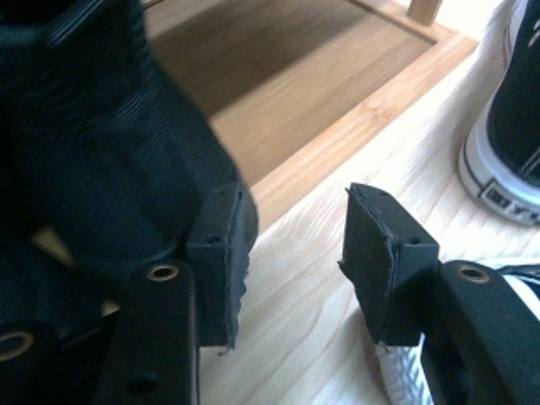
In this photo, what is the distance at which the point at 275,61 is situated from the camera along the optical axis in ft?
0.841

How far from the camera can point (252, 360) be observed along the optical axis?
158mm

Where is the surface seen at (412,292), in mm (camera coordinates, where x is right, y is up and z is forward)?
(30, -19, 78)

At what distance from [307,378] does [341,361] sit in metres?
0.016

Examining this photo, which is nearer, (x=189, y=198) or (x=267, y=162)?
(x=189, y=198)

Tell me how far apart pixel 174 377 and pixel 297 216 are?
14.9 centimetres

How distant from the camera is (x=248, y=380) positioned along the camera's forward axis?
0.153 m

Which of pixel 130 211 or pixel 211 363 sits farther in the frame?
pixel 211 363

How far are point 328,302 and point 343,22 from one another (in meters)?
0.216

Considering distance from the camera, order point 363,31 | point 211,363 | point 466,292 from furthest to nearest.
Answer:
point 363,31 → point 211,363 → point 466,292

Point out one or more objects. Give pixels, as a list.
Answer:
- black shoe (75,142)

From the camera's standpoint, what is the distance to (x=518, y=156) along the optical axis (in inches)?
6.73

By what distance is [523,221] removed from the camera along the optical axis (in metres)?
0.187

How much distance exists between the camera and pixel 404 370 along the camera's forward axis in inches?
4.87

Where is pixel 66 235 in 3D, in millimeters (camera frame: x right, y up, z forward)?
(-68, -11, 121)

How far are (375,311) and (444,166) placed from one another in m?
0.156

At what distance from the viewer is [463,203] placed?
0.657ft

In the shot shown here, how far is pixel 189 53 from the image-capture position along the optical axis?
26.1 centimetres
